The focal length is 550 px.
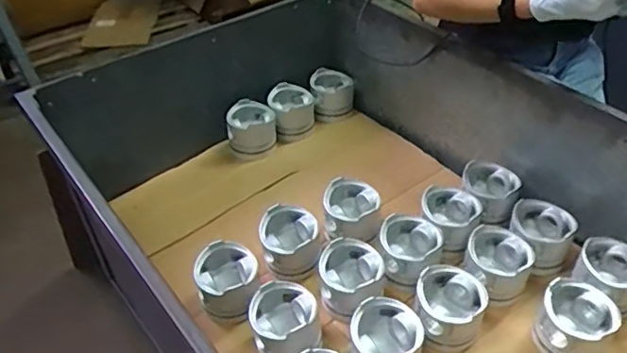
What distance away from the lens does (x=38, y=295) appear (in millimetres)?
1432

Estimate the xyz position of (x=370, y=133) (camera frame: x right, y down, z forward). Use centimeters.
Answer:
(13.3, -10.0, 128.9)

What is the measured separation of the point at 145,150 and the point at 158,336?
39.3cm

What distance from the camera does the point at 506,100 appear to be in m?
1.050

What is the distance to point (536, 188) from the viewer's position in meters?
1.060

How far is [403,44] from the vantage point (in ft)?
3.754

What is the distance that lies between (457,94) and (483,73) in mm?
82

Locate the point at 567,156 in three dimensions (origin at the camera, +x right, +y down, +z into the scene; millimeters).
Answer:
(449, -36, 980)

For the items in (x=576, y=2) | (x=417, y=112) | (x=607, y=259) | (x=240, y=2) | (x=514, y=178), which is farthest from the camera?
(x=240, y=2)

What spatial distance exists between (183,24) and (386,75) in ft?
4.535

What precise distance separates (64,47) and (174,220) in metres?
1.320

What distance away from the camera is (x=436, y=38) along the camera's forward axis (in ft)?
3.593

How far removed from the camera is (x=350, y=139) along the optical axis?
4.148 ft

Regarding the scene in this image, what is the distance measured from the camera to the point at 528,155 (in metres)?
1.047

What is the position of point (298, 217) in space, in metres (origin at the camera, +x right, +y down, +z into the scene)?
(-0.026, 0.074, 0.997)

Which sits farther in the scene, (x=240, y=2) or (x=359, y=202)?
(x=240, y=2)

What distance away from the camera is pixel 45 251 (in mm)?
1489

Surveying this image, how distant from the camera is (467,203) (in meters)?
1.020

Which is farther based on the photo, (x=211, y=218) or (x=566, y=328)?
(x=211, y=218)

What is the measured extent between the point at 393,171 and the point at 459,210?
0.197 metres

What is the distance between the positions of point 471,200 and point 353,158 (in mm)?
296

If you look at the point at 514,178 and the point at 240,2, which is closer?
the point at 514,178

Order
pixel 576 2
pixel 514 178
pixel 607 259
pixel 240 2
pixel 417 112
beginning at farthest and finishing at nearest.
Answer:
pixel 240 2 > pixel 417 112 > pixel 514 178 > pixel 607 259 > pixel 576 2
